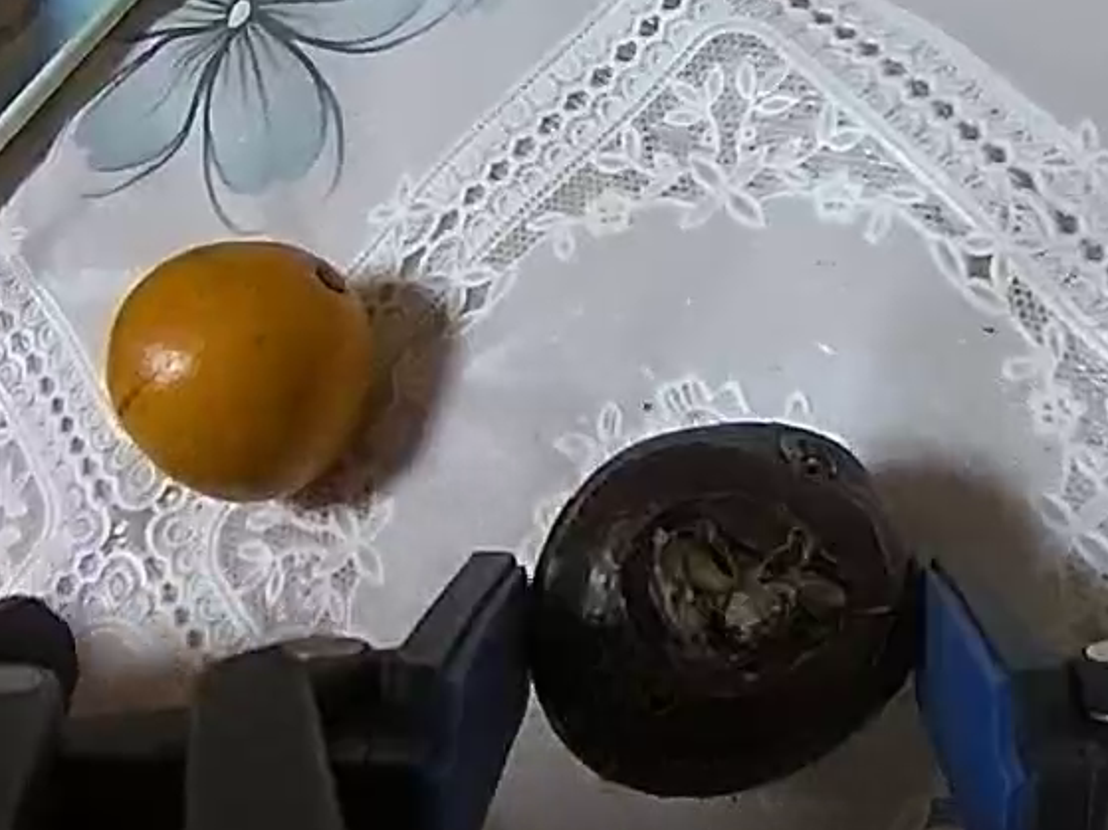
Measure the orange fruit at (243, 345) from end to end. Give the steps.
Actual span ≈ 3.6 cm
Edges: (243, 242), (243, 502)
Apparent span = 502 - 242 = 260 px
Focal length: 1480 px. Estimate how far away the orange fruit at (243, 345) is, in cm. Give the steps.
Distance = focal length × actual span / apparent span = 1480 × 3.6 / 260 = 20.5 cm
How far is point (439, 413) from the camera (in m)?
0.208
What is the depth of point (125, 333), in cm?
19.2
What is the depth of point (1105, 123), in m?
0.205
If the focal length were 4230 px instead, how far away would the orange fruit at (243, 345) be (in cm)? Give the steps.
Distance = focal length × actual span / apparent span = 4230 × 3.6 / 260 = 58.6 cm
